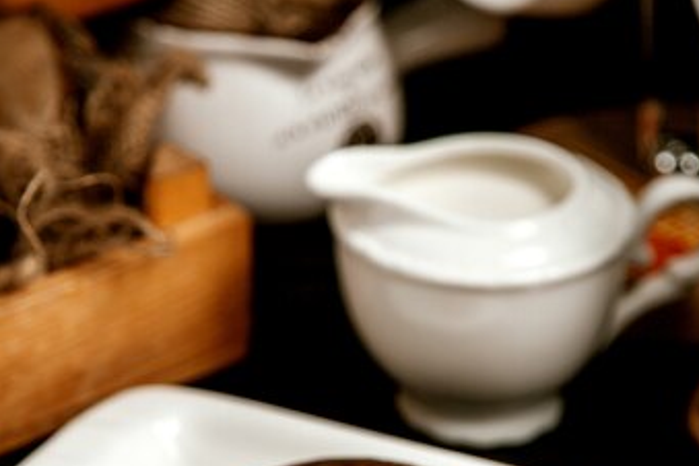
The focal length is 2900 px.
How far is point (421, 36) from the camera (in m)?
1.08
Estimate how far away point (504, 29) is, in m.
1.11
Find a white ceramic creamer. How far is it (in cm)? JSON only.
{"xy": [493, 273], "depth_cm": 87.0}
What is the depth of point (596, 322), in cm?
89.9
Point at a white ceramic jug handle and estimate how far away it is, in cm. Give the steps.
Position in the image: (681, 262)
Edges: (607, 345), (695, 178)
Size in the image = sqrt((695 - 607)**2 + (345 - 178)**2) = 189 px
Physical size ~ 6.0 cm
Distance = focal length * physical size / size in the image = 2900 * 6.0 / 189 = 92.1 cm
